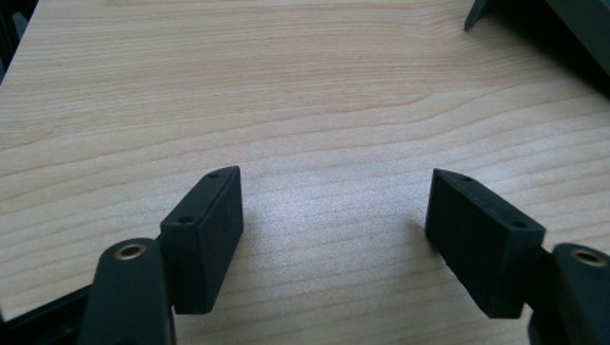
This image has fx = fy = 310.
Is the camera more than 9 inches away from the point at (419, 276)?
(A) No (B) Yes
A
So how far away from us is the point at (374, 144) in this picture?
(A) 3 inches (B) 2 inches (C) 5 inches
C
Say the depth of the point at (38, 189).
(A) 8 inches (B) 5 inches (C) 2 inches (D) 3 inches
B
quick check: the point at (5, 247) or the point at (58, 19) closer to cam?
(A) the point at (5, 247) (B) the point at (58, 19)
A
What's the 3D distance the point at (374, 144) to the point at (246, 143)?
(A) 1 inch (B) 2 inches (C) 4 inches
B
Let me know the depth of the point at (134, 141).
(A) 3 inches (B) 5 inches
B
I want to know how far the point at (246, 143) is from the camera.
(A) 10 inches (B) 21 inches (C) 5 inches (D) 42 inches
C
